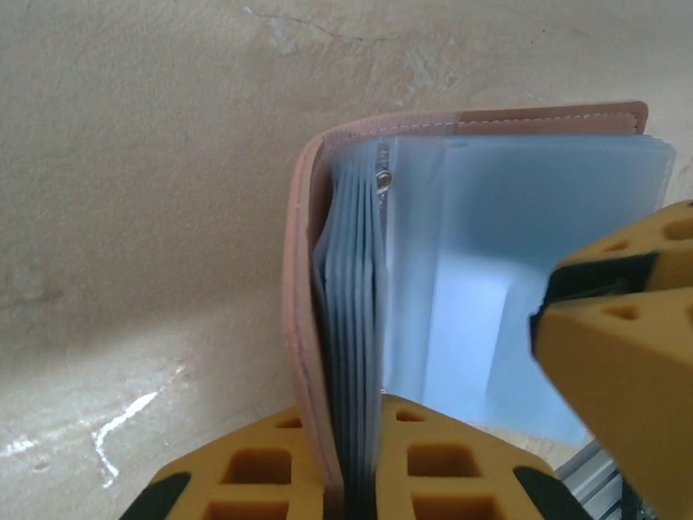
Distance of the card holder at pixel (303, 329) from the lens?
around 5.9 cm
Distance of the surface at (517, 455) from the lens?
around 6.6 cm
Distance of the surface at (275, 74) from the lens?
around 13.1 cm
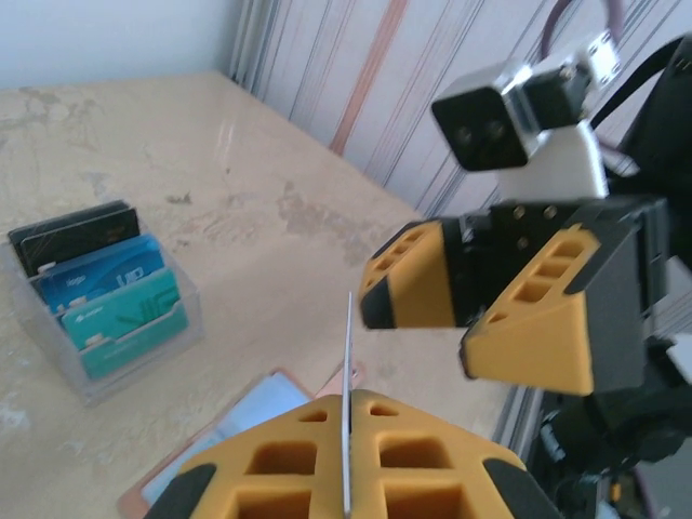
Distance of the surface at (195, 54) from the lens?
around 81.2 cm
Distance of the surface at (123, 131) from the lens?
around 55.7 cm
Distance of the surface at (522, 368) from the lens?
around 13.6 cm
